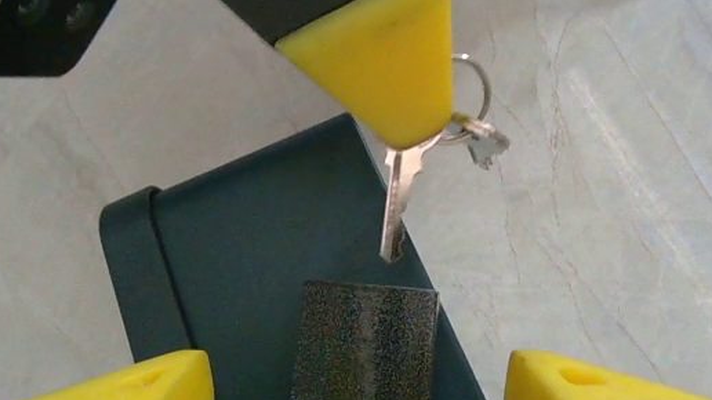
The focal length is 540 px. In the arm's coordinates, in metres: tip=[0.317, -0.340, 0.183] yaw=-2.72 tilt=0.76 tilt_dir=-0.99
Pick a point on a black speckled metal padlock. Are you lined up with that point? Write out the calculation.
Black speckled metal padlock: at (366, 346)
Spot straight below the gripper: (377, 370)
Gap right in the picture ≈ -0.002 m
Gap up in the picture ≈ 0.005 m
Picture right, in the arm's axes = (cos(yaw), sin(yaw)) = (cos(-2.72), sin(-2.72)) = (-0.912, -0.409)
Picture up, in the arm's axes = (-sin(yaw), cos(yaw)) = (0.409, -0.912)
Move = gap right × picture right + gap up × picture up = -0.002 × (-0.912, -0.409) + 0.005 × (0.409, -0.912) = (0.004, -0.004) m
New position = tip + move = (0.317, -0.340) + (0.004, -0.004) = (0.321, -0.344) m
Length of the move = √(0.004² + (-0.004)²) = 0.006 m
Lined up (within 0.02 m)? 0.006 < 0.02, so yes
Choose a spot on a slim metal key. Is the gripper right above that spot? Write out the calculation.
Slim metal key: at (398, 204)
Spot straight below the gripper: (377, 370)
Gap right in the picture ≈ 0.007 m
Gap up in the picture ≈ 0.035 m
Picture right, in the arm's axes = (cos(yaw), sin(yaw)) = (cos(-2.72), sin(-2.72)) = (-0.912, -0.409)
Picture up, in the arm's axes = (-sin(yaw), cos(yaw)) = (0.409, -0.912)
Move = gap right × picture right + gap up × picture up = 0.007 × (-0.912, -0.409) + 0.035 × (0.409, -0.912) = (0.008, -0.035) m
New position = tip + move = (0.317, -0.340) + (0.008, -0.035) = (0.325, -0.375) m
Length of the move = √(0.008² + (-0.035)²) = 0.036 m
Lined up (within 0.02 m)? 0.036 ≥ 0.02, so no
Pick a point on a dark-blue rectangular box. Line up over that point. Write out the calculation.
Dark-blue rectangular box: at (240, 258)
Spot straight below the gripper: (377, 370)
Gap right in the picture ≈ -0.035 m
Gap up in the picture ≈ 0.027 m
Picture right, in the arm's axes = (cos(yaw), sin(yaw)) = (cos(-2.72), sin(-2.72)) = (-0.912, -0.409)
Picture up, in the arm's axes = (-sin(yaw), cos(yaw)) = (0.409, -0.912)
Move = gap right × picture right + gap up × picture up = -0.035 × (-0.912, -0.409) + 0.027 × (0.409, -0.912) = (0.043, -0.010) m
New position = tip + move = (0.317, -0.340) + (0.043, -0.010) = (0.360, -0.350) m
Length of the move = √(0.043² + (-0.010)²) = 0.044 m
Lined up already (within 0.02 m)? 0.044 ≥ 0.02, so no
